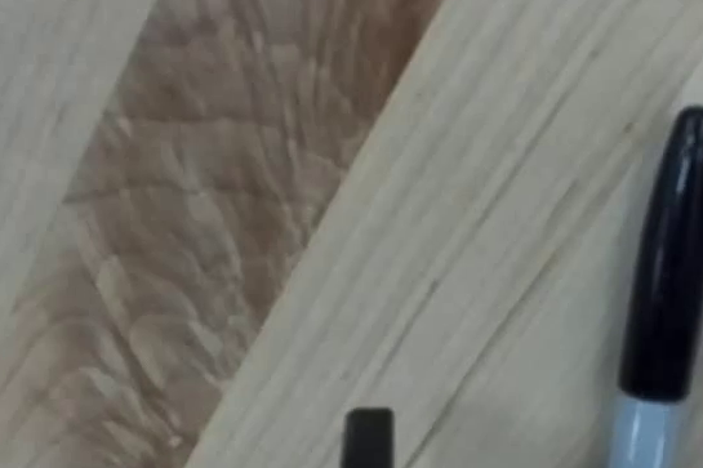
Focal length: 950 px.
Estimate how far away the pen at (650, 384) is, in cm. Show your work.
Real span ≈ 1.2 cm
Endpoints: (620, 379), (688, 391)
Span in the image = √((688 − 620)² + (391 − 379)²) = 69 px
Depth = focal length × real span ÷ span in the image = 950 × 1.2 ÷ 69 = 16.5 cm
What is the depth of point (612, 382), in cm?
18.1
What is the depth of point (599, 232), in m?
0.17
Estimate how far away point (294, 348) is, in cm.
18.1
